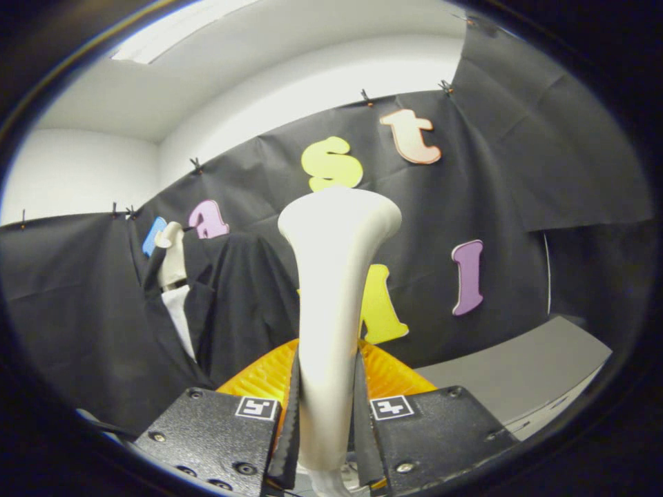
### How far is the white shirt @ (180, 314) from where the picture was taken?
around 32.1 cm

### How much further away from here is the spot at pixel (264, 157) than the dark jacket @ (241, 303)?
around 46.5 cm

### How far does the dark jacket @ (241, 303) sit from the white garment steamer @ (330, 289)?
around 23.3 cm

